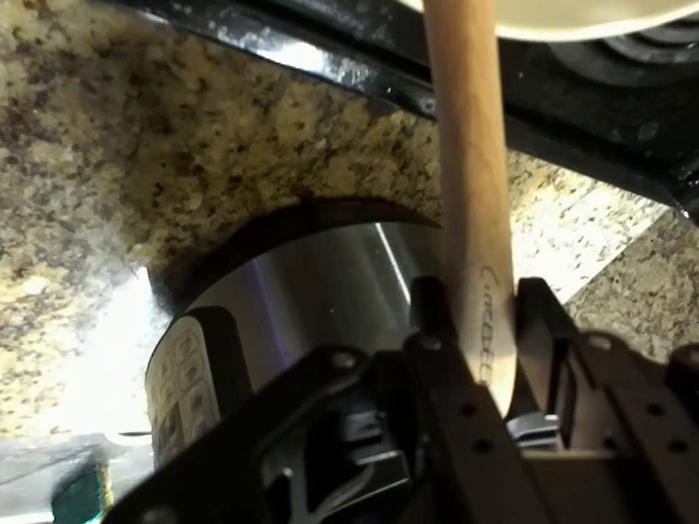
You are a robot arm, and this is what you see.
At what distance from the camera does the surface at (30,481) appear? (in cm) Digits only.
85.8
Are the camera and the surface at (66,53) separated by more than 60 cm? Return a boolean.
false
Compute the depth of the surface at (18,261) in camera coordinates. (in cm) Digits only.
35.3
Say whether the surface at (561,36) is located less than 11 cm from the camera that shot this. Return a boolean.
false
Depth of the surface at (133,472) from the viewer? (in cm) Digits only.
93.8
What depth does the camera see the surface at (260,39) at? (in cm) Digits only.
22.9
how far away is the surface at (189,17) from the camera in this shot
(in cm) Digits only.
21.4
